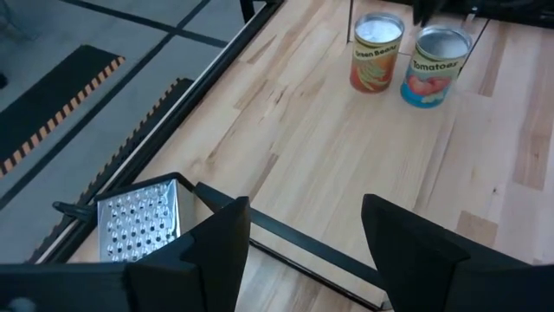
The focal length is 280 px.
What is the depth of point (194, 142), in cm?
51.4
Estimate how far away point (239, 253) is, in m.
0.088
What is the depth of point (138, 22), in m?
2.325
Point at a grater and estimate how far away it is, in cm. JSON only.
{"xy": [144, 213], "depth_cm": 37.7}
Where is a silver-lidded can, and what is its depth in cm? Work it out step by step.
Position in the image: (443, 46)
Opposite edges: (411, 58), (458, 74)
Size in the image = √((458 - 411)² + (74 - 58)²) = 50 px
True size ≈ 6.9 cm
Distance from the camera = focal length × true size / size in the image = 280 × 6.9 / 50 = 38.6 cm
